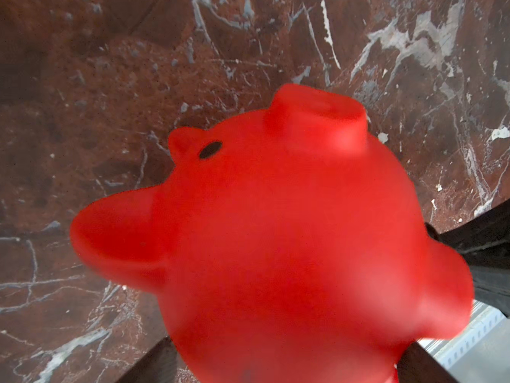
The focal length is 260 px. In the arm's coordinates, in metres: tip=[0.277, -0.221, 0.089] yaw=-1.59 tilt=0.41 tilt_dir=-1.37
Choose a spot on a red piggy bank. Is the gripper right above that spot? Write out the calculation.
Red piggy bank: at (293, 267)
Where the gripper would land: (285, 352)
Gap right in the image ≈ -0.004 m
Gap up in the image ≈ 0.043 m
Image right, in the arm's axes = (cos(yaw), sin(yaw)) = (cos(-1.59), sin(-1.59)) = (-0.019, -1.000)
Image up, in the arm's axes = (-sin(yaw), cos(yaw)) = (1.000, -0.019)
Move = gap right * image right + gap up * image up = -0.004 * (-0.019, -1.000) + 0.043 * (1.000, -0.019) = (0.043, 0.003) m
New position = tip + move = (0.277, -0.221) + (0.043, 0.003) = (0.320, -0.218) m
Length of the move = sqrt(0.043^2 + 0.003^2) = 0.043 m
Lined up (within 0.02 m)? 0.043 >= 0.02, so no
